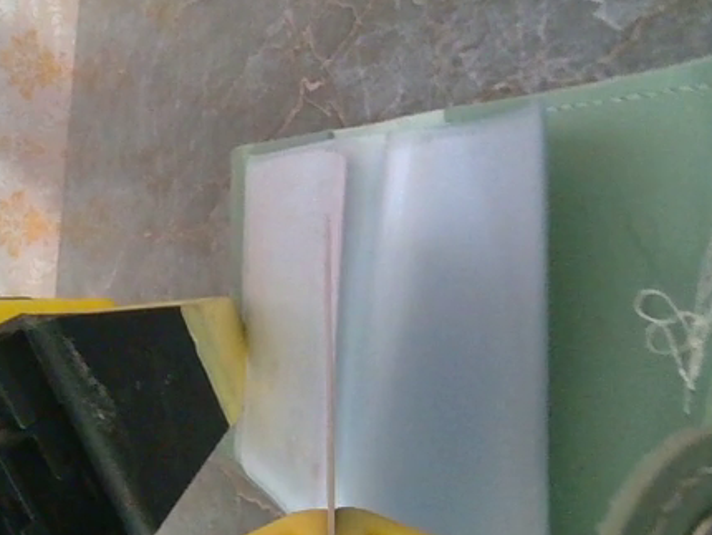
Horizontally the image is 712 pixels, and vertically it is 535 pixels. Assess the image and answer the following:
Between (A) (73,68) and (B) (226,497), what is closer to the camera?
(B) (226,497)

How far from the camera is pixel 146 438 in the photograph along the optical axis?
0.153m

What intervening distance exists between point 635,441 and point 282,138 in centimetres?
14.1

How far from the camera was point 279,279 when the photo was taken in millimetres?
168

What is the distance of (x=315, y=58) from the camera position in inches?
7.35

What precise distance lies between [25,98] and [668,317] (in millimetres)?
604

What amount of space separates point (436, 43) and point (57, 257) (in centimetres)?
55.3

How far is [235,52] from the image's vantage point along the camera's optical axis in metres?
0.238

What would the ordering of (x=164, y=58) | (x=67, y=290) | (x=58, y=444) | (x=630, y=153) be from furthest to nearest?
(x=67, y=290)
(x=164, y=58)
(x=58, y=444)
(x=630, y=153)

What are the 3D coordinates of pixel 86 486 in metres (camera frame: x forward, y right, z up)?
(0.149, -0.064, -0.052)

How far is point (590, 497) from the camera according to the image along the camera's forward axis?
3.89 inches

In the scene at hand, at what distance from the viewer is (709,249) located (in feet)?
0.286

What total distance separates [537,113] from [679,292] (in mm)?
33

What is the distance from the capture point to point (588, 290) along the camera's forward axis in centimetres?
10.2

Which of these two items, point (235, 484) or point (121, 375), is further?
point (235, 484)

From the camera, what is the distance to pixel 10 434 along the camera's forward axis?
139 mm

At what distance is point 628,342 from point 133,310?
0.359 ft

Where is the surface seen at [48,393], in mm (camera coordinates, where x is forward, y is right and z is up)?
(143, -70, -29)

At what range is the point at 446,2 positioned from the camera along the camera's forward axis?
13.9 centimetres

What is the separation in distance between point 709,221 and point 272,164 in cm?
11.4

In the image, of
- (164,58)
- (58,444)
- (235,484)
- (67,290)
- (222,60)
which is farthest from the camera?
(67,290)

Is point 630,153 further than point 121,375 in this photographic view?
No

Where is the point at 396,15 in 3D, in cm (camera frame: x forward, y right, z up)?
(15.4, 0.9, 5.9)
